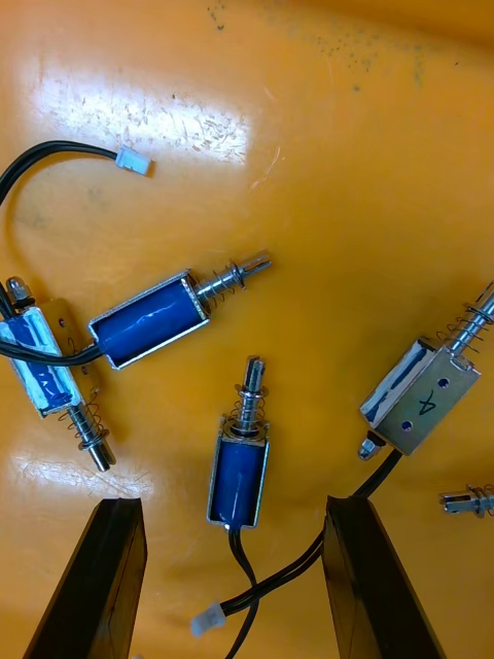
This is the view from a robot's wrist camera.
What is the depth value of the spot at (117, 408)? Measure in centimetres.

approx. 12.8 centimetres

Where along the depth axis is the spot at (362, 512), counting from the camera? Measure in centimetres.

approx. 9.4 centimetres

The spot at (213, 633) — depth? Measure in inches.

approx. 5.9 inches

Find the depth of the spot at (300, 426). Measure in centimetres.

approx. 12.6 centimetres

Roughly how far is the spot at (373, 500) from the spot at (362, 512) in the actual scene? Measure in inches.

approx. 1.6 inches

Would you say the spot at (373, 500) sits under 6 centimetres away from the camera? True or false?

false

